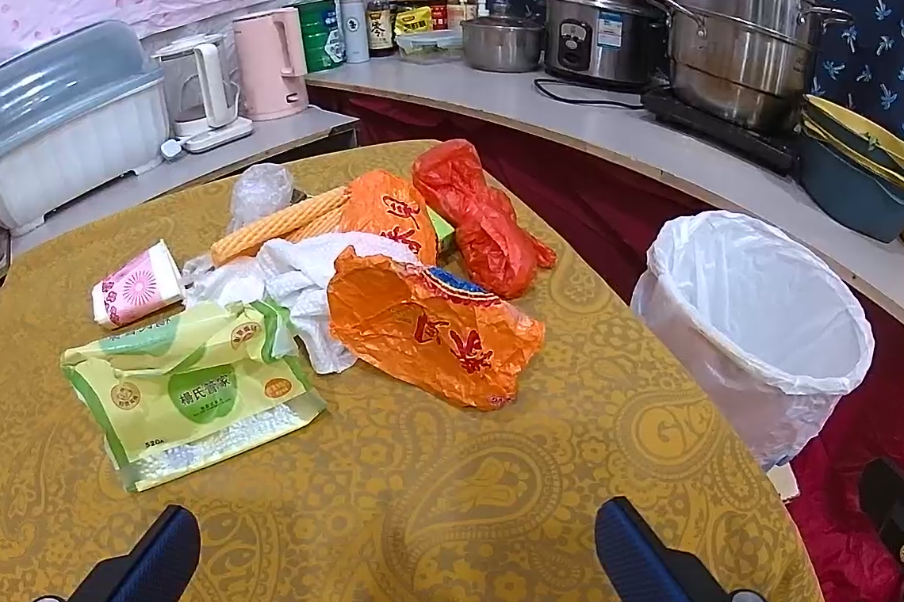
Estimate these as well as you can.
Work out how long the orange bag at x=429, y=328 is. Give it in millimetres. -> 128 millimetres
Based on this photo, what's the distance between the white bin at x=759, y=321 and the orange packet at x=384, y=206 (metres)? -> 0.464 metres
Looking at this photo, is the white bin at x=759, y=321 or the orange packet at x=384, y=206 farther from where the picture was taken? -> The white bin
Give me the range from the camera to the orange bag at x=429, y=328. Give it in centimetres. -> 30.0 centimetres
